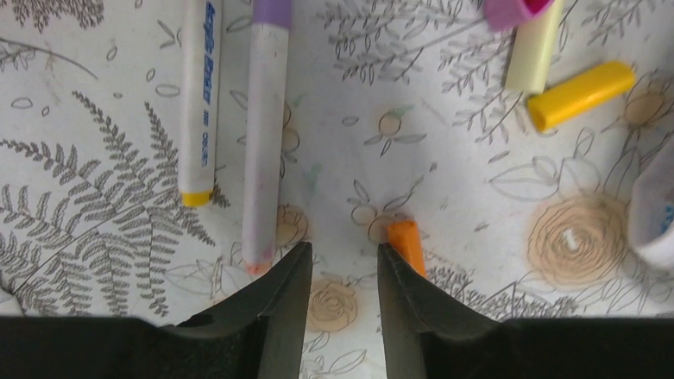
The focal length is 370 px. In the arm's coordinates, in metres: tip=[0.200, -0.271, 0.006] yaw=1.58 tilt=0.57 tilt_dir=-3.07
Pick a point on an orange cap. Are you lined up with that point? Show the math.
Orange cap: at (403, 232)
Spot straight below the gripper: (344, 248)
Gap right in the image ≈ 0.023 m
Gap up in the image ≈ 0.009 m
Image right, in the arm's axes = (cos(yaw), sin(yaw)) = (cos(1.58), sin(1.58)) = (-0.009, 1.000)
Image up, in the arm's axes = (-sin(yaw), cos(yaw)) = (-1.000, -0.009)
Move = gap right * image right + gap up * image up = 0.023 * (-0.009, 1.000) + 0.009 * (-1.000, -0.009) = (-0.009, 0.023) m
Target = tip + move = (0.200, -0.271) + (-0.009, 0.023) = (0.191, -0.248) m
Distance to move = sqrt((-0.009)^2 + 0.023^2) = 0.025 m
Lined up (within 0.02 m)? 0.025 >= 0.02, so no
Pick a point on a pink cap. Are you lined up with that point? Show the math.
Pink cap: at (507, 10)
Spot straight below the gripper: (344, 248)
Gap right in the image ≈ 0.049 m
Gap up in the image ≈ 0.085 m
Image right, in the arm's axes = (cos(yaw), sin(yaw)) = (cos(1.58), sin(1.58)) = (-0.009, 1.000)
Image up, in the arm's axes = (-sin(yaw), cos(yaw)) = (-1.000, -0.009)
Move = gap right * image right + gap up * image up = 0.049 * (-0.009, 1.000) + 0.085 * (-1.000, -0.009) = (-0.085, 0.048) m
Target = tip + move = (0.200, -0.271) + (-0.085, 0.048) = (0.115, -0.223) m
Distance to move = sqrt((-0.085)^2 + 0.048^2) = 0.098 m
Lined up (within 0.02 m)? 0.098 >= 0.02, so no
